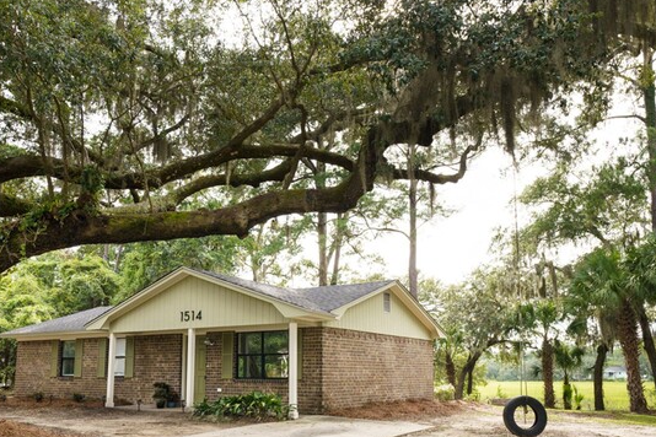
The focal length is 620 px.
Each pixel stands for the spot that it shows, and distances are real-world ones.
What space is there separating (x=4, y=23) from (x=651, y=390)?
27592 millimetres

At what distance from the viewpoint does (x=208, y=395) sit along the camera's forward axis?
15.9m

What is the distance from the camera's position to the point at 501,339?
26758mm

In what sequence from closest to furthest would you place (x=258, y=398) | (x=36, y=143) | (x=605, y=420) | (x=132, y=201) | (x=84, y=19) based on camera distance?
(x=84, y=19)
(x=36, y=143)
(x=132, y=201)
(x=258, y=398)
(x=605, y=420)

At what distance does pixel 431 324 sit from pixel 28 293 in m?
18.5

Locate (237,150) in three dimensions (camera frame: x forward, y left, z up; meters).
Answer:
(9.37, 1.37, 1.03)

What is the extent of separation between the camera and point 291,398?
14057 millimetres

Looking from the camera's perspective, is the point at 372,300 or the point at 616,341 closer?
the point at 372,300

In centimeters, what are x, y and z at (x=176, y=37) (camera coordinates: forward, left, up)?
(924, 227, 271)

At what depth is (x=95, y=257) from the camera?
96.5 ft

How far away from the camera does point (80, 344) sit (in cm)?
1961

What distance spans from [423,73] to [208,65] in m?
3.43

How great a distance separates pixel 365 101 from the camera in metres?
10.3

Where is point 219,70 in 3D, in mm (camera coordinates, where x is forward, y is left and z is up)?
(9678, 1705, 2318)

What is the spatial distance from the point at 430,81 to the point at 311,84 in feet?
6.57

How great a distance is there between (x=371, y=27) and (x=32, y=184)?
24.1 feet

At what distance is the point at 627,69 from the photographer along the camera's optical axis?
440 inches

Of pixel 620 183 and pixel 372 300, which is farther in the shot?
pixel 620 183

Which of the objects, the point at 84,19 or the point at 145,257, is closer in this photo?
the point at 84,19

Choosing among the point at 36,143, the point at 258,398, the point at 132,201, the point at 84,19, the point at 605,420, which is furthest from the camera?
the point at 605,420

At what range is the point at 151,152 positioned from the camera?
1132cm

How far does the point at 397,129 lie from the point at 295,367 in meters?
7.49

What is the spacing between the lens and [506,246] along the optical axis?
27390 mm
